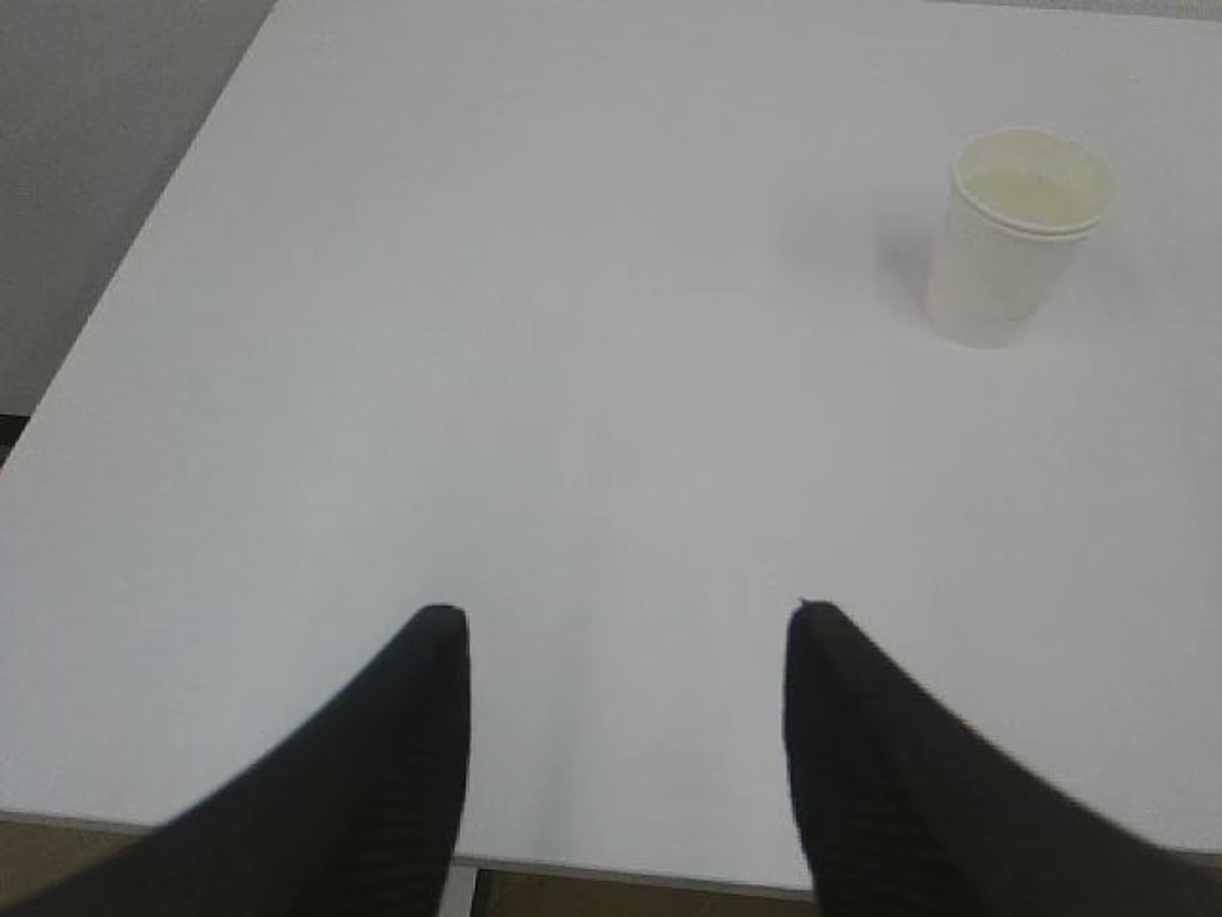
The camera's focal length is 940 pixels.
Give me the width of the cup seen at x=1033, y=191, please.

59 mm

